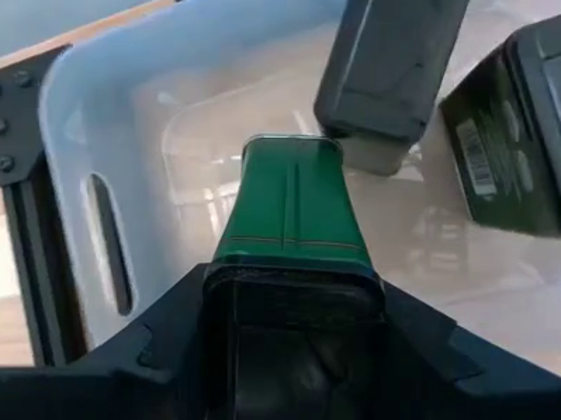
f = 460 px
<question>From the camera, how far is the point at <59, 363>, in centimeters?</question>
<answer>22.3</answer>
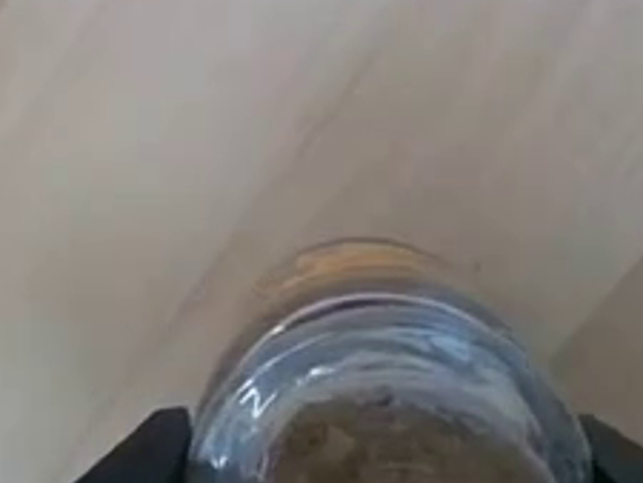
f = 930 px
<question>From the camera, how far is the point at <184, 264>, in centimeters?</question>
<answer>13.8</answer>
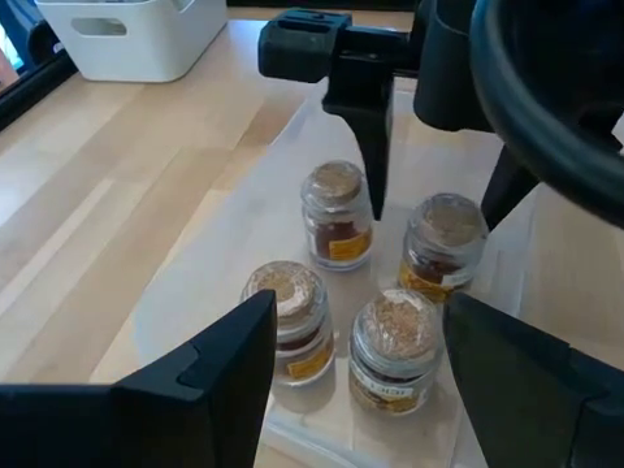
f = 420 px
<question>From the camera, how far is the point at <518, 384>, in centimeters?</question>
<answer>7.2</answer>
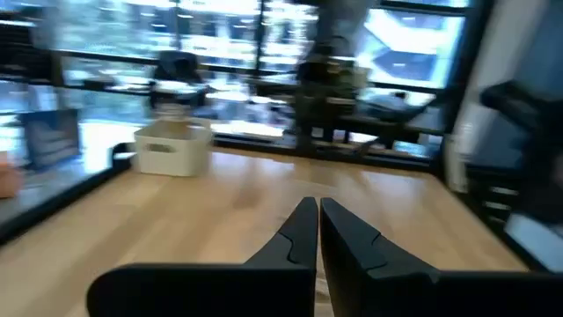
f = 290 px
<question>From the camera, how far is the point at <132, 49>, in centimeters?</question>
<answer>322.6</answer>
